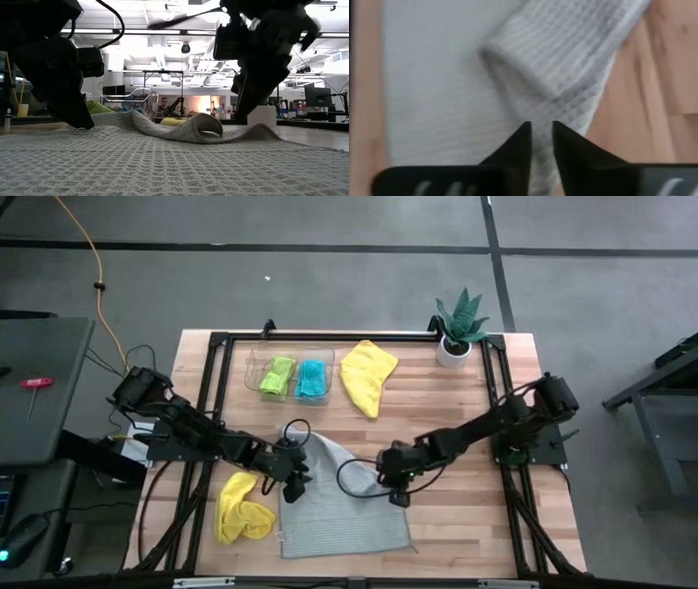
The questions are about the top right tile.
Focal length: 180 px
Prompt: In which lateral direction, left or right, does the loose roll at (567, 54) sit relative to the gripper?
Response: Right.

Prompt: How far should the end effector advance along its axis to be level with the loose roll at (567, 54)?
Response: 35 mm.

